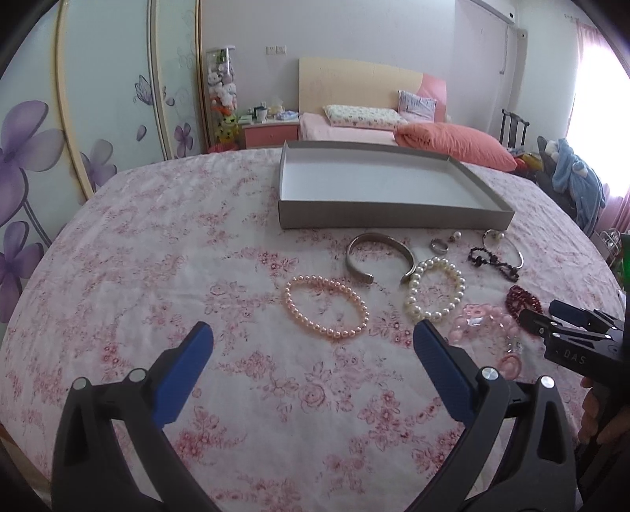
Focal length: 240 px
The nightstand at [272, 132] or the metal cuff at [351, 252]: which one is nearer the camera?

metal cuff

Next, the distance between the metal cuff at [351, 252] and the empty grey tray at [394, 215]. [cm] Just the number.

6.7

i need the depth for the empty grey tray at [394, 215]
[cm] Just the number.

24.7

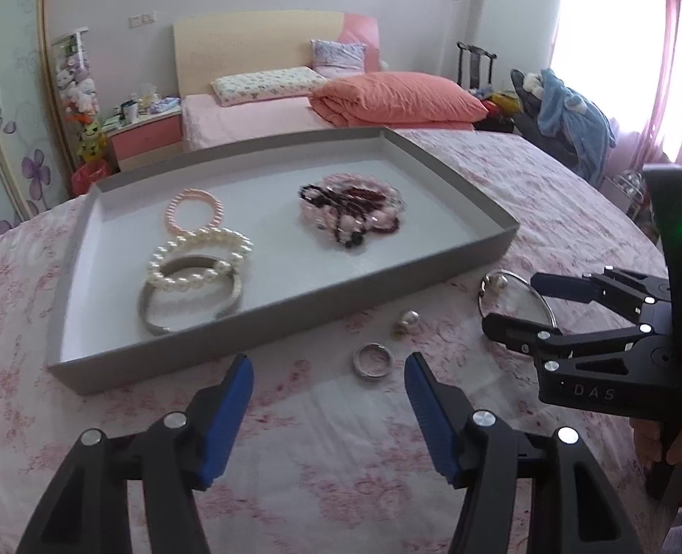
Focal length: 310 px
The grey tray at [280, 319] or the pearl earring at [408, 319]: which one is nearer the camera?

grey tray

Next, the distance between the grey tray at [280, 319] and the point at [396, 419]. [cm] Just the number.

7.7

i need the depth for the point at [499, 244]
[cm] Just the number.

20.9

